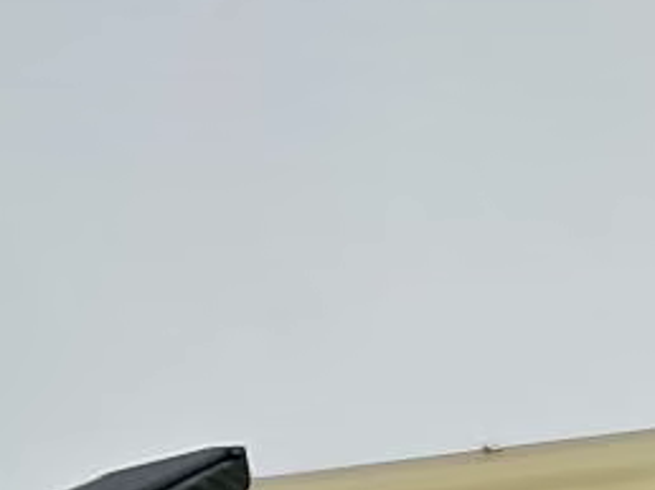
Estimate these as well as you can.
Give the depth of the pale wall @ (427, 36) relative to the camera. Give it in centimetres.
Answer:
66.7 centimetres
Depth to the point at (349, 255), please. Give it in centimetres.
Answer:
69.3 centimetres
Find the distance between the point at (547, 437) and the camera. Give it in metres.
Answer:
0.709 metres
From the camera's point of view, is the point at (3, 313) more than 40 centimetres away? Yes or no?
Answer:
yes
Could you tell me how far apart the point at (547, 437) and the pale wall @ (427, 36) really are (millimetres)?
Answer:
377 millimetres
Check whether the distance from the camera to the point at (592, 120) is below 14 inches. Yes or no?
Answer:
no
